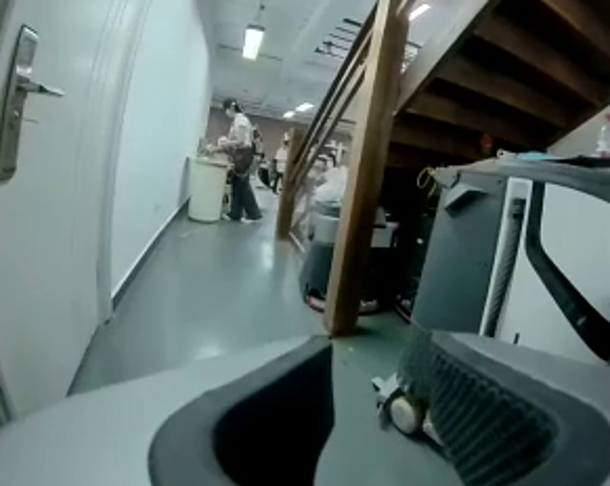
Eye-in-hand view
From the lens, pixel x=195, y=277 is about 2.40 meters away.
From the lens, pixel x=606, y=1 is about 0.71 meters away.
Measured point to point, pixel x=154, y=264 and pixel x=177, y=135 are 1.24 meters apart.
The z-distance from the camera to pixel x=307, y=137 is 2.93 meters.
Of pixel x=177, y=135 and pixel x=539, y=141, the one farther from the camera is pixel x=177, y=135.
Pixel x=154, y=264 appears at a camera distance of 2.48 meters.
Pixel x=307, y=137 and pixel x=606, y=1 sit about 2.56 meters from each other.
